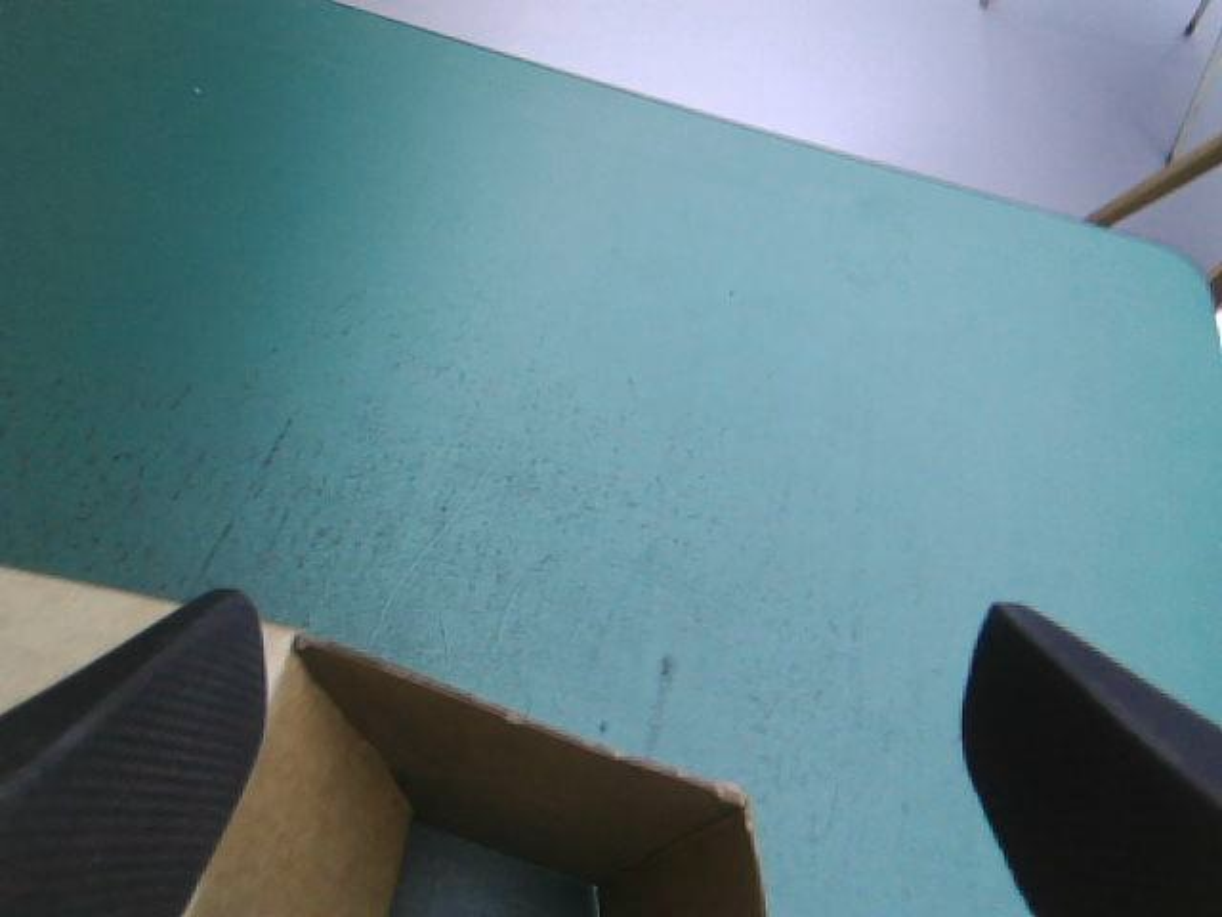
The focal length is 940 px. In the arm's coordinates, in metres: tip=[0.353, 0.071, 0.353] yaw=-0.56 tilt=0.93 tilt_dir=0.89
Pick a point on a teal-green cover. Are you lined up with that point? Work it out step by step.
Teal-green cover: pixel (575, 344)
Where the gripper would land, going straight down: (483, 885)
Error right in the image ≈ 0.024 m
Error up in the image ≈ 0.248 m
Image right, in the arm's axes = (cos(yaw), sin(yaw)) = (cos(-0.56), sin(-0.56)) = (0.847, -0.531)
Image up, in the arm's axes = (-sin(yaw), cos(yaw)) = (0.531, 0.847)
Move = error right · image right + error up · image up = 0.024 · (0.847, -0.531) + 0.248 · (0.531, 0.847) = (0.152, 0.197) m
Goal = tip + move = (0.353, 0.071) + (0.152, 0.197) = (0.505, 0.268) m
Length of the move = √(0.152² + 0.197²) = 0.249 m
Lined up (within 0.02 m)? 0.249 ≥ 0.02, so no
